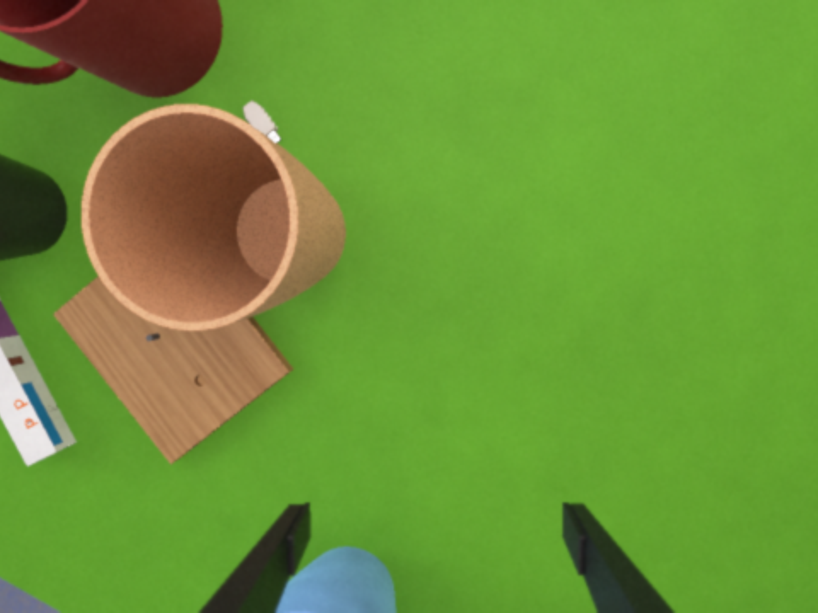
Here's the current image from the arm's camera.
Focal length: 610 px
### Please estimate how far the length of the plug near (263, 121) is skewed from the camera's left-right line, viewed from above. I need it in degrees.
Roughly 53 deg

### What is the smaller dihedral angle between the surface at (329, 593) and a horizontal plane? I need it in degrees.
Roughly 85 deg

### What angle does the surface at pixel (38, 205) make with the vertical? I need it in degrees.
Roughly 9 deg

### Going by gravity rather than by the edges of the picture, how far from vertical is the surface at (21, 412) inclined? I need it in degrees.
Roughly 90 deg

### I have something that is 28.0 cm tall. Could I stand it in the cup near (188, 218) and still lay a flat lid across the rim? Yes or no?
No

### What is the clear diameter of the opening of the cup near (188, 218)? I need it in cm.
Roughly 9.0 cm

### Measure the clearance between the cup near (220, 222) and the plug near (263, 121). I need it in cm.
Roughly 1.9 cm

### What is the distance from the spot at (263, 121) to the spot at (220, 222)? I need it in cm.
Roughly 7.0 cm

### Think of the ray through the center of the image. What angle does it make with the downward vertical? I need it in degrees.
Roughly 9 deg

